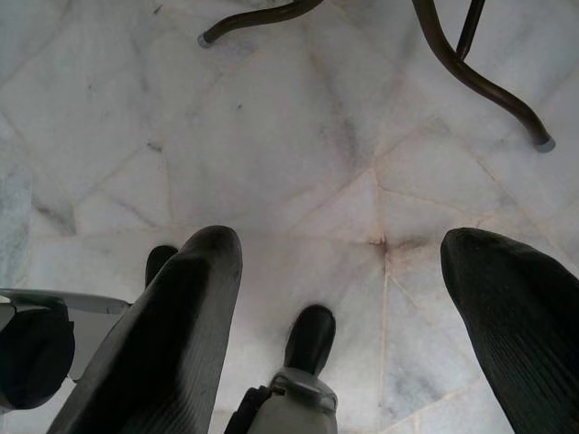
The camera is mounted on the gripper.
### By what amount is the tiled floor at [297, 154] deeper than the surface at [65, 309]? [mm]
314

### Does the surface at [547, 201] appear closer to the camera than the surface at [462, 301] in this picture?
No.

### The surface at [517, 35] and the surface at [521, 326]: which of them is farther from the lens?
surface at [517, 35]

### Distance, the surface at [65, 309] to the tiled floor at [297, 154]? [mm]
443

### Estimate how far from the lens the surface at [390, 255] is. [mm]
633

